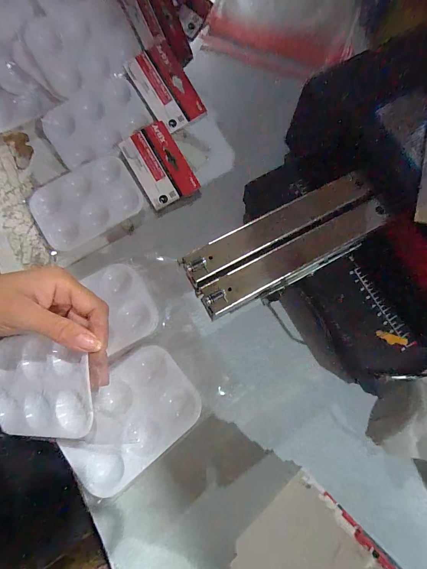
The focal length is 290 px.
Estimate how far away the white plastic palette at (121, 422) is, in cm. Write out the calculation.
Endpoints: (72, 470), (182, 370)
Real span ~ 13.7 cm
Span in pixels = sqrt((182 - 72)**2 + (470 - 370)**2) = 149 px
Distance from the camera = focal length * real span / span in pixels = 290 * 13.7 / 149 = 26.7 cm
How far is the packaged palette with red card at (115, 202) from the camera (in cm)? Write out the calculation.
Endpoints: (41, 232), (183, 154)
Real span ~ 19.8 cm
Span in pixels = sqrt((183 - 41)**2 + (232 - 154)**2) = 162 px
Distance from the camera = focal length * real span / span in pixels = 290 * 19.8 / 162 = 35.4 cm
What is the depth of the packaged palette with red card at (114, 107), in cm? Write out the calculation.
Endpoints: (57, 154), (188, 77)
Real span ~ 19.3 cm
Span in pixels = sqrt((188 - 57)**2 + (154 - 77)**2) = 152 px
Distance from the camera = focal length * real span / span in pixels = 290 * 19.3 / 152 = 36.8 cm
